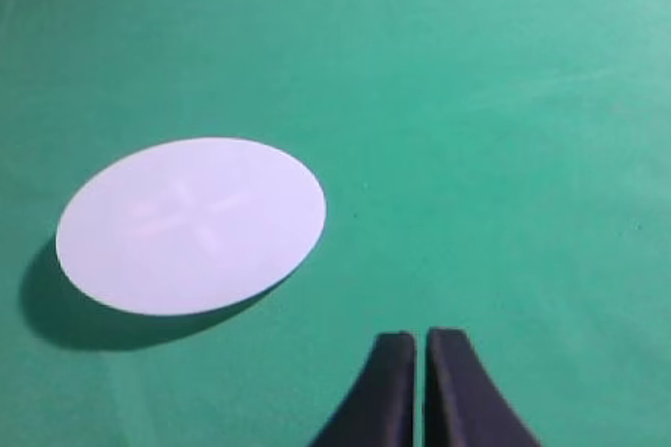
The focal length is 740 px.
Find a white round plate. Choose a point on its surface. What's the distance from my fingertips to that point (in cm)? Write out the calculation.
Where the fingertips would meet: pixel (423, 388), depth ≈ 12.0 cm
White round plate: pixel (189, 225), depth ≈ 34.2 cm
Ahead = object depth - fingertip depth = 34.2 - 12.0 = 22.2 cm
Right of the fingertips ≈ -10.3 cm
Down from the fingertips ≈ -1.6 cm
Straight-line distance = √(ahead² + right² + down²) = √(22.2² + (-10.3)² + (-1.6)²) = 24.5 cm
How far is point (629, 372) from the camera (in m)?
0.264
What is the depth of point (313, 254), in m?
0.328
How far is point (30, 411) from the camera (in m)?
0.280
